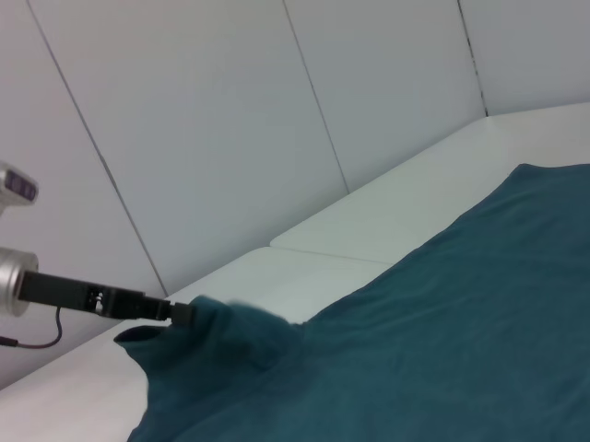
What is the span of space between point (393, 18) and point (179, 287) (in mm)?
647

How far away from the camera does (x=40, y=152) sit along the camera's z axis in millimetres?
784

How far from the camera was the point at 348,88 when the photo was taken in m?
1.046

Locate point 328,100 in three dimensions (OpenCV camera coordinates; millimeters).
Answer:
(52, -227, 1028)

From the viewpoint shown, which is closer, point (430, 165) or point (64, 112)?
point (64, 112)

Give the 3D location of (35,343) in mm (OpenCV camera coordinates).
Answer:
(-377, 171, 804)

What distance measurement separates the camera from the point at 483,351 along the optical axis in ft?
1.404

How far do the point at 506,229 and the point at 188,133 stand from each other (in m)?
0.514

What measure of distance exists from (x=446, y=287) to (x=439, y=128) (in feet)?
2.282

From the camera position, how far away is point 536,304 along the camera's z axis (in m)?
0.463

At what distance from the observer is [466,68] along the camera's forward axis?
3.877ft

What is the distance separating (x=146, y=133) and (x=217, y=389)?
48.6 centimetres

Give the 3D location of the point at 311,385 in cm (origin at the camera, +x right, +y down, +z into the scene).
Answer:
(0.9, 13.3, 45.9)

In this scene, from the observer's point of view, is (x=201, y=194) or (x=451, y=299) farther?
(x=201, y=194)

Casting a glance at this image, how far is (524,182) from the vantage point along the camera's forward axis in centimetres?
73.1

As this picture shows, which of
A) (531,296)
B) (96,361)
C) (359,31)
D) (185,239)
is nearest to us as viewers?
(531,296)

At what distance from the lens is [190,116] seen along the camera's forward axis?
0.894m

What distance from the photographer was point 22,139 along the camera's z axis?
771mm

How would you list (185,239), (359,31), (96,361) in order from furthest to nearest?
1. (359,31)
2. (185,239)
3. (96,361)

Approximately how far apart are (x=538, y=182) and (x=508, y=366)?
0.381 metres

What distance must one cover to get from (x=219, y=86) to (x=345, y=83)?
252 millimetres

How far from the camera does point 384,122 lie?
1.099m

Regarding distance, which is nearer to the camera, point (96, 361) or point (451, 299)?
point (451, 299)
